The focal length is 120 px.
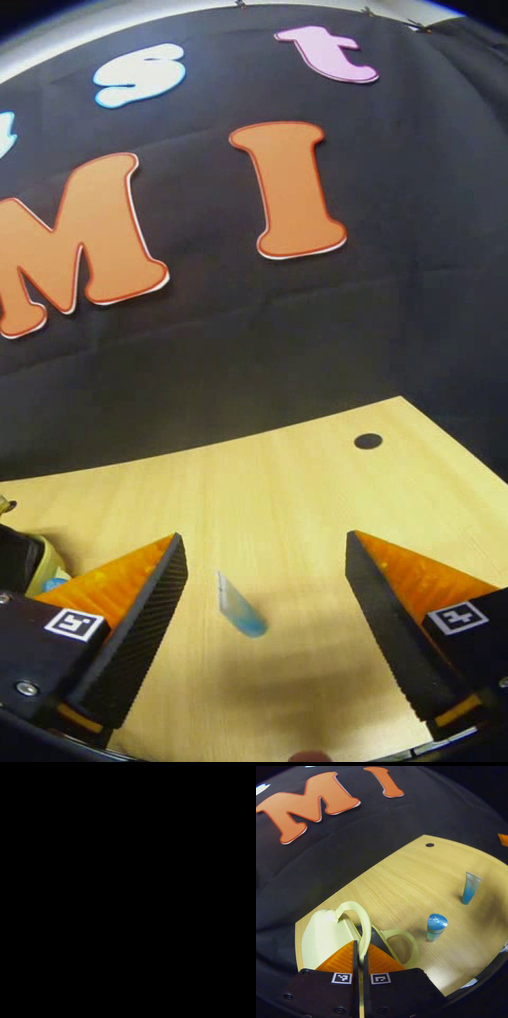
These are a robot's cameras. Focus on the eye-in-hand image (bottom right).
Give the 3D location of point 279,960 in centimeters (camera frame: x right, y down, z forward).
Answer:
(-73.9, 61.3, 42.6)

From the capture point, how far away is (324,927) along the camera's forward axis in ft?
0.471

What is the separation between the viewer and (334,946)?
0.118 meters

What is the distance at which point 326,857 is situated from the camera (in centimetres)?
45.1

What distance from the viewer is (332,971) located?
0.059m

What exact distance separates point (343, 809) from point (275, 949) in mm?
1101

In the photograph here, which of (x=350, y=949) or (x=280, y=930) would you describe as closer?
(x=350, y=949)

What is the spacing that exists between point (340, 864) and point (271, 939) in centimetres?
77.0

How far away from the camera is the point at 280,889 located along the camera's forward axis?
0.390 metres

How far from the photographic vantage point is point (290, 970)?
1.509 feet

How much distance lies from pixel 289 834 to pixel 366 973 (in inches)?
20.85

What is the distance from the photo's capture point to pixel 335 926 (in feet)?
0.476

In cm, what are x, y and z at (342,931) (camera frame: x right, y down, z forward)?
(-5.2, 6.1, 13.9)

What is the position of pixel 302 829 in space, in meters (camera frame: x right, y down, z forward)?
(-0.297, -0.293, 0.304)

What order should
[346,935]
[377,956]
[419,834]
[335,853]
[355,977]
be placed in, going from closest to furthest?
[355,977] → [377,956] → [346,935] → [335,853] → [419,834]

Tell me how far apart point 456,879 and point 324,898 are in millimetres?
697

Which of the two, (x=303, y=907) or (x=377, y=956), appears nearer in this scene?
(x=377, y=956)

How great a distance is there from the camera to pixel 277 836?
0.251 m

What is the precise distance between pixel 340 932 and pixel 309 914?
585 mm

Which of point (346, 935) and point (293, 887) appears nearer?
point (346, 935)

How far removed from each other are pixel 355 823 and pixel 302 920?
689mm

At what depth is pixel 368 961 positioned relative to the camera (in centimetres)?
8.2

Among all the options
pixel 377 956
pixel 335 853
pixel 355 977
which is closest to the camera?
pixel 355 977
